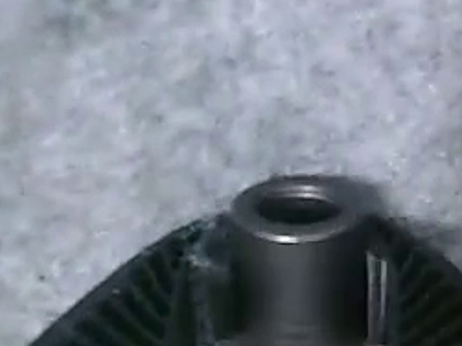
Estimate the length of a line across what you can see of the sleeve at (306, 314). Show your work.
Actual span ≈ 1.9 cm
Endpoints: (232, 314), (370, 314)
Span in pixels = 370 - 232 = 138 px
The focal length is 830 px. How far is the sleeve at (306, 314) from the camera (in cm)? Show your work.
Depth = focal length × actual span / span in pixels = 830 × 1.9 / 138 = 11.4 cm
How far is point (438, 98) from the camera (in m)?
0.119
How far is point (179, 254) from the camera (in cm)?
11.2
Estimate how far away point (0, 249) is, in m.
0.115
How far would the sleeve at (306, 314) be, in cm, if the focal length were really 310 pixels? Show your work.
Depth = focal length × actual span / span in pixels = 310 × 1.9 / 138 = 4.3 cm
